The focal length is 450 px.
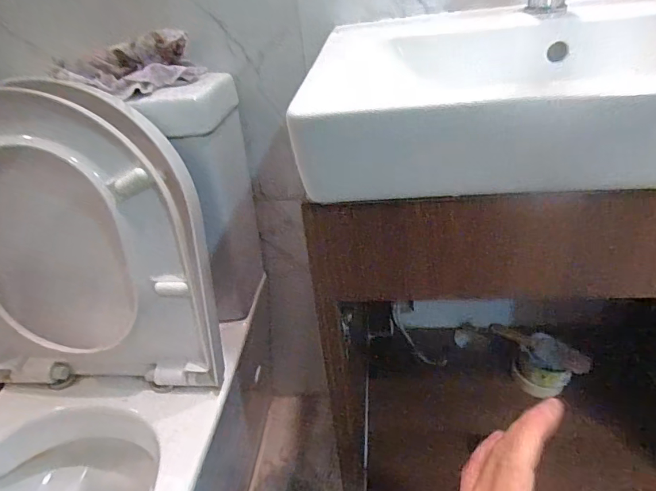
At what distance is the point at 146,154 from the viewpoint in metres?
0.536

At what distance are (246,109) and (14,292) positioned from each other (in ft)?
1.485

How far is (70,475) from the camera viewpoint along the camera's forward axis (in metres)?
0.680

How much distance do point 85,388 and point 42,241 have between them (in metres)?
0.249

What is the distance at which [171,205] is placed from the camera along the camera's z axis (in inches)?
21.31

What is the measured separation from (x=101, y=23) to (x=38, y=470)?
64.5cm

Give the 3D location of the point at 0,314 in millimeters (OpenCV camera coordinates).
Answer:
(-466, 98, 633)

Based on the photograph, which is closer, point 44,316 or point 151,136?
point 151,136

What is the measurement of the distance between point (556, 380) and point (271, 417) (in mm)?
622

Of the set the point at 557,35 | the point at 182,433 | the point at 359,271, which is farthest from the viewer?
the point at 359,271

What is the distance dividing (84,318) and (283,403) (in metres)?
0.507

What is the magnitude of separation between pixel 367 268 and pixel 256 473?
49.2 centimetres

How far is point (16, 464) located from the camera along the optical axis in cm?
62.2

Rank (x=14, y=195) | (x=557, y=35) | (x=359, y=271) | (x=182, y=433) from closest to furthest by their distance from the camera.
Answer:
(x=557, y=35), (x=182, y=433), (x=14, y=195), (x=359, y=271)

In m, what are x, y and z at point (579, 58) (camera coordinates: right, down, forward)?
(0.296, -0.220, 0.524)

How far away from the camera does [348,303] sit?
894mm

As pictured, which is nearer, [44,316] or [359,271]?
[44,316]

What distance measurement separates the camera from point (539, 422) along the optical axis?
0.263 meters

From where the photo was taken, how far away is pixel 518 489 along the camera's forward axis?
245 mm

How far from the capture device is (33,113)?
538mm

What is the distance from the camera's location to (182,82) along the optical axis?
62.3 cm

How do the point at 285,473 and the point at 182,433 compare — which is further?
the point at 285,473

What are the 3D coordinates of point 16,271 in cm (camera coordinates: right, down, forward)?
(-47.4, 3.9, 67.9)
